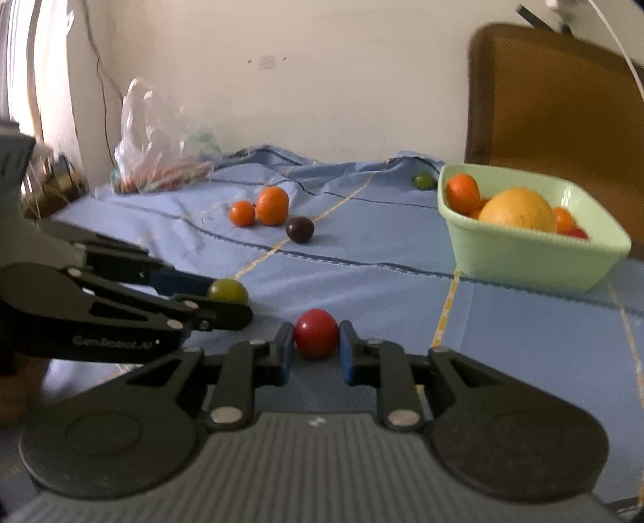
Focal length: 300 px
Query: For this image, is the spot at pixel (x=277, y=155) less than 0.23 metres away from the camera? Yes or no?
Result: no
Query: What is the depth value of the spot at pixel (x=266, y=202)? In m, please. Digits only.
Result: 0.303
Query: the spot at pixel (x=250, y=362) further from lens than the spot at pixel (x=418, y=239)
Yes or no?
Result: no
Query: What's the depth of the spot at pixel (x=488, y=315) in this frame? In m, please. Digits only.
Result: 0.171
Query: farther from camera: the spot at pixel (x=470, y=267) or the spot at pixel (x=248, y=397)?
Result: spot at pixel (x=470, y=267)
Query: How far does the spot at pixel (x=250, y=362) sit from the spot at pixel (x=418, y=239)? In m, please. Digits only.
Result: 0.228
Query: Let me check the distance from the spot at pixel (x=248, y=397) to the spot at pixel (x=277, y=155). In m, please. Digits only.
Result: 0.533
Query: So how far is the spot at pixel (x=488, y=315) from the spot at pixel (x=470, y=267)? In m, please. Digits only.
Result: 0.046
